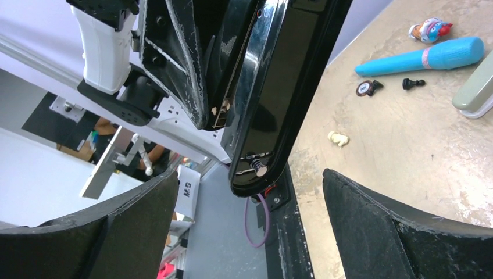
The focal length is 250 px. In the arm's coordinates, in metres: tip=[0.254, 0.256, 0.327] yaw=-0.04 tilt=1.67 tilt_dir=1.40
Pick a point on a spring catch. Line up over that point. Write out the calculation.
Spring catch: pixel (256, 168)
Spot straight below the gripper: (247, 187)
Gap right in the image ≈ 0.016 m
Gap up in the image ≈ -0.002 m
Image right, in the arm's axes = (cos(yaw), sin(yaw)) = (cos(-0.04), sin(-0.04)) = (0.999, -0.040)
Image up, in the arm's axes = (-sin(yaw), cos(yaw)) = (0.040, 0.999)
Move = gap right × image right + gap up × image up = 0.016 × (0.999, -0.040) + (-0.002) × (0.040, 0.999) = (0.016, -0.003) m
Goal = tip + move = (0.254, 0.256) + (0.016, -0.003) = (0.270, 0.253) m
Distance to move = √(0.016² + (-0.003)²) = 0.016 m
Already lined up (within 0.02 m)? 0.016 < 0.02, so yes
